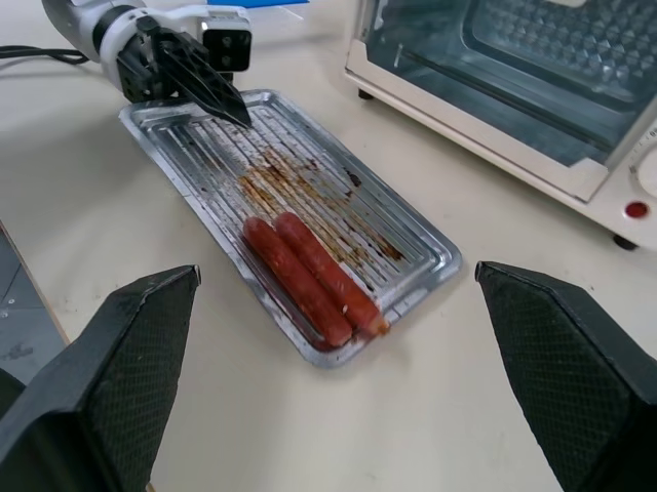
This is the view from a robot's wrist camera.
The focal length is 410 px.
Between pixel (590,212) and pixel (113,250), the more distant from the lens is pixel (590,212).
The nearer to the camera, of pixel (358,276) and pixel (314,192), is pixel (358,276).
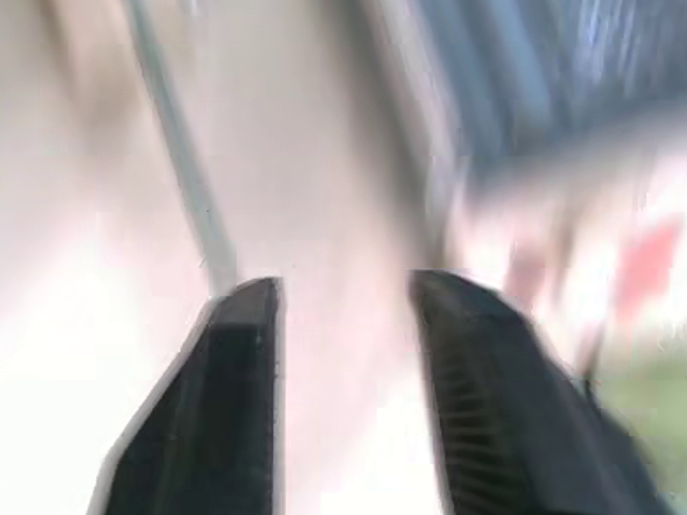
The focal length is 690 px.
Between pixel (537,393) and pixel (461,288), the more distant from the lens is pixel (461,288).
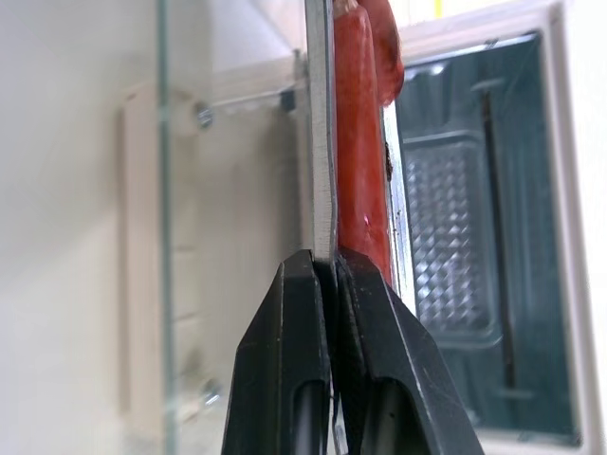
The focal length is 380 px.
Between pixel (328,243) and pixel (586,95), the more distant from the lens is pixel (586,95).
